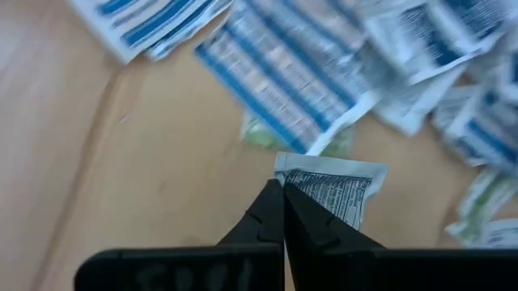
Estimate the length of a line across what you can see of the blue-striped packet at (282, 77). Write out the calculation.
Physical size ~ 5.6 cm
Edges: (252, 112), (327, 27)
Size in the image = sqrt((327 - 252)**2 + (112 - 27)**2) = 113 px
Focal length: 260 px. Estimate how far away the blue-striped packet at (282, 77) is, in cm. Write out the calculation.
Depth = focal length * physical size / size in the image = 260 * 5.6 / 113 = 12.9 cm
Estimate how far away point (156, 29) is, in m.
0.128
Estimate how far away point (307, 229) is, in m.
0.069
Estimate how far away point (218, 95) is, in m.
0.134
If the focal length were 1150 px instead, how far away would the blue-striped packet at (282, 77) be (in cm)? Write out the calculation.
Depth = focal length * physical size / size in the image = 1150 * 5.6 / 113 = 57.0 cm
